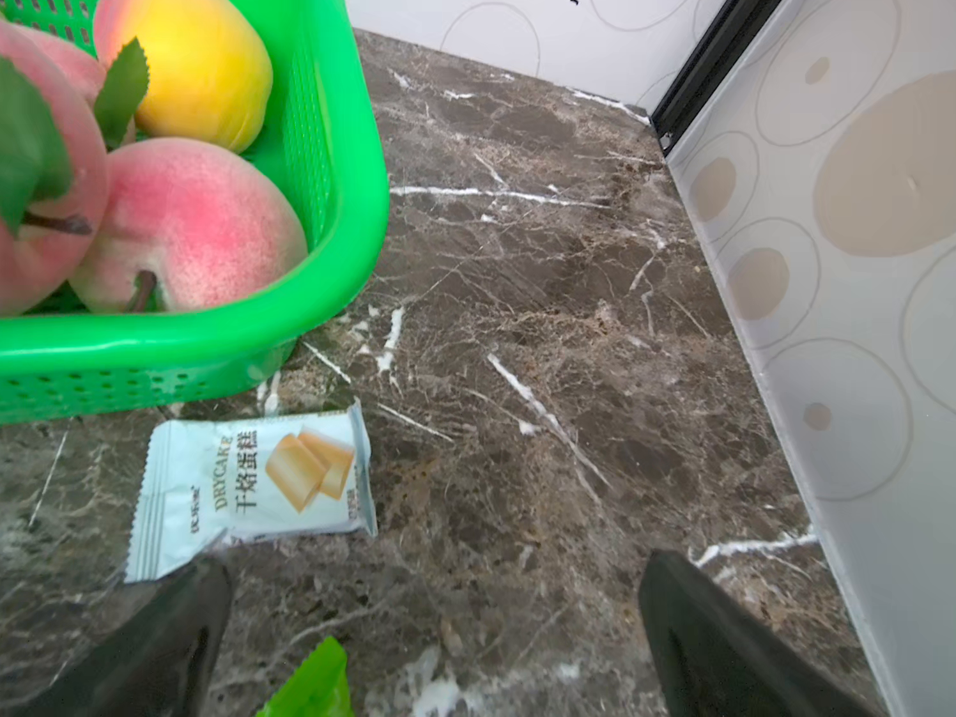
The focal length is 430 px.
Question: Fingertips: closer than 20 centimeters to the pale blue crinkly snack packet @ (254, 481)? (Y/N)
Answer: Y

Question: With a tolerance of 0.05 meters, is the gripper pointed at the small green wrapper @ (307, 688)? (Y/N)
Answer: N

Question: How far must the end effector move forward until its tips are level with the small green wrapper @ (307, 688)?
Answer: ~0.014 meters

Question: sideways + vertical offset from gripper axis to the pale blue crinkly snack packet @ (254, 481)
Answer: left 0.072 meters; down 0.033 meters

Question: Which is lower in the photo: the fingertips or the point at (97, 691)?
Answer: the point at (97, 691)

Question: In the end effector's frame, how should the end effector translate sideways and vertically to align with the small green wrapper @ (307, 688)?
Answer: left 0.044 meters; down 0.073 meters

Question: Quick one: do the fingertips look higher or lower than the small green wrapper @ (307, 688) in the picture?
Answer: higher

